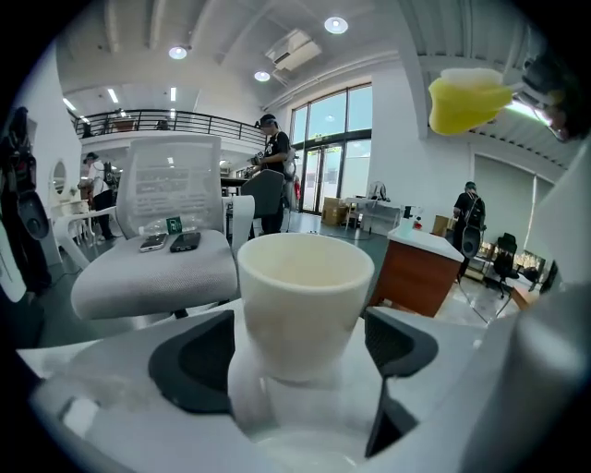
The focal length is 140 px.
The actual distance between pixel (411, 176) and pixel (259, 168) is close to 3.1 m.
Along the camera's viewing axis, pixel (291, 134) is 4.6 m out.
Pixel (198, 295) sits 0.2 m from the camera.
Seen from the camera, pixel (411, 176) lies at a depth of 2.4 m.
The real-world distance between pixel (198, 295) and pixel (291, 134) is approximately 6.1 m.
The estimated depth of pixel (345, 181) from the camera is 3.8 m.
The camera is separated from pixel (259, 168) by 1.4 m.
